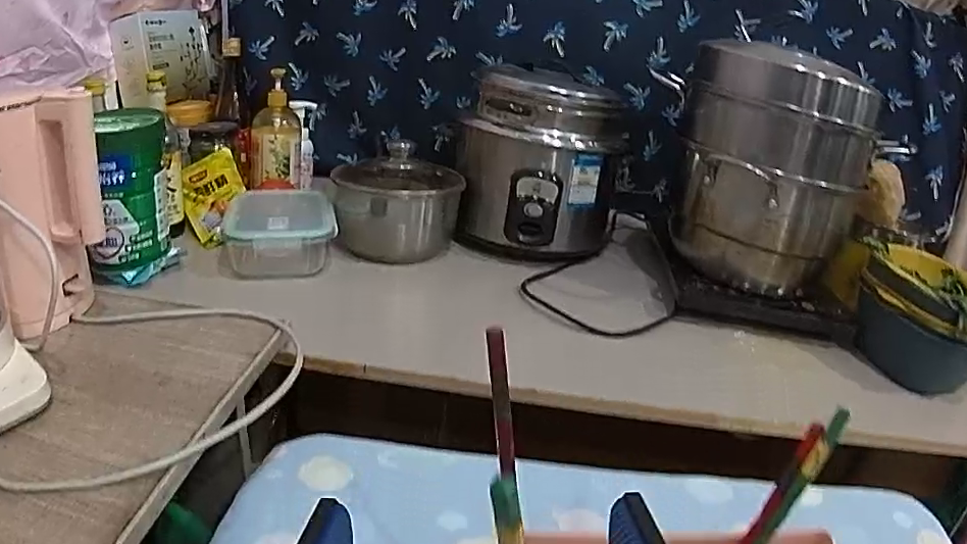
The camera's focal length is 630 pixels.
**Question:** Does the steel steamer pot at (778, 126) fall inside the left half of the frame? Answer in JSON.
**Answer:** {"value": "no"}

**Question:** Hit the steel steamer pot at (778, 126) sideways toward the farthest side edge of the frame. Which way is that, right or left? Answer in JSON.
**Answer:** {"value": "left"}

